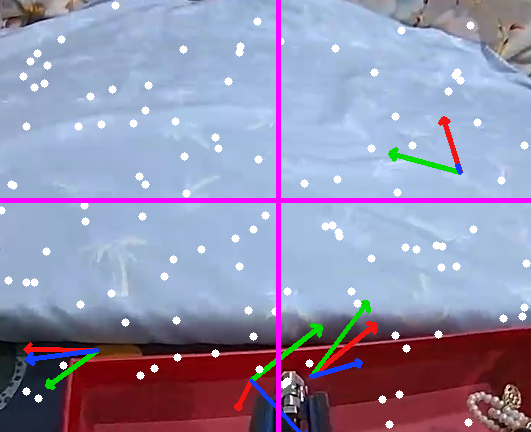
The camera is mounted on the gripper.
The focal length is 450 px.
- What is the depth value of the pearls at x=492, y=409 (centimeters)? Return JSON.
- {"value_cm": 17.1}
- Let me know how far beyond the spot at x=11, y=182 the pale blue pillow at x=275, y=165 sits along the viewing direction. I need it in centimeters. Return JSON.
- {"value_cm": 7.0}
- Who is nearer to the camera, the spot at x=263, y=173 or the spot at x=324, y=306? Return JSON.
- {"value": "spot at x=324, y=306"}
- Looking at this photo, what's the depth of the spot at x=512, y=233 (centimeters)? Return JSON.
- {"value_cm": 32.9}
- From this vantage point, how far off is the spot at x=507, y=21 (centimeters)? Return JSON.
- {"value_cm": 89.3}
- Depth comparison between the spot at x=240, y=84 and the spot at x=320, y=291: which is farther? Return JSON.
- {"value": "spot at x=240, y=84"}
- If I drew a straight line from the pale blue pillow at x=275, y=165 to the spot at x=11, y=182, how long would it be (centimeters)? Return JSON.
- {"value_cm": 19.7}
